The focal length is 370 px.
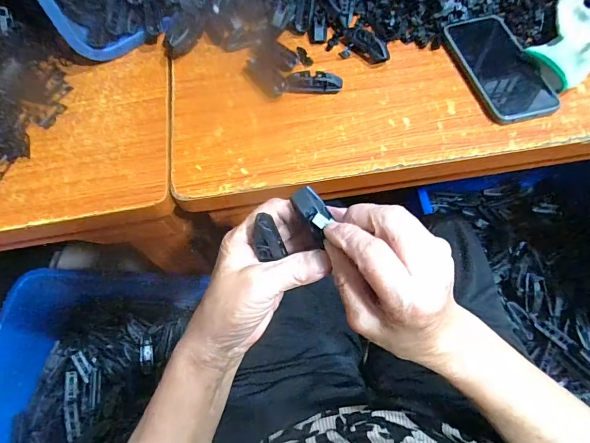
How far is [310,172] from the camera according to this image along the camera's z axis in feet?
1.343

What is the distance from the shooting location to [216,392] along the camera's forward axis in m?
0.298

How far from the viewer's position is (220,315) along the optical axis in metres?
0.269

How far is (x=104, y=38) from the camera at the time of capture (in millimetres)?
488

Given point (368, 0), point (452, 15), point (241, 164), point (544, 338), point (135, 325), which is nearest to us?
point (241, 164)

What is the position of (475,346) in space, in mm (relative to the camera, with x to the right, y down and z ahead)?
(139, 96, 285)

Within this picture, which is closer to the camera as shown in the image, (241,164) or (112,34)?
(241,164)

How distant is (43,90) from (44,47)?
8.5cm

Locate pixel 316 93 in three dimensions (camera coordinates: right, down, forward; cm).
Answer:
(2.8, -16.1, 46.5)

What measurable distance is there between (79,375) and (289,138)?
2.059ft

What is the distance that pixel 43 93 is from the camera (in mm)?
489

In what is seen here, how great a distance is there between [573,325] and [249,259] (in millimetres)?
668

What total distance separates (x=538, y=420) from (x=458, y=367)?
0.074 meters

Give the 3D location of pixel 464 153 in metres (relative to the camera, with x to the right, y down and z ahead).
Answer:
(0.188, -0.076, 0.410)

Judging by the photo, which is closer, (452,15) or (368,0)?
(452,15)

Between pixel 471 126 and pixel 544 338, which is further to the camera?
pixel 544 338

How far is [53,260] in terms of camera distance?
3.424ft

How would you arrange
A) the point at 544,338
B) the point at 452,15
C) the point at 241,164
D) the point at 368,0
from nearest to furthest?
1. the point at 241,164
2. the point at 452,15
3. the point at 368,0
4. the point at 544,338

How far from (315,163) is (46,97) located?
0.371 metres

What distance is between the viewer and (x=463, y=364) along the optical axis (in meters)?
0.278

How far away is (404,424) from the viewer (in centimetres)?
32.3

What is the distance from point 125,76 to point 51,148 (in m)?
0.139

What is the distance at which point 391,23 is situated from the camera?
1.627 feet
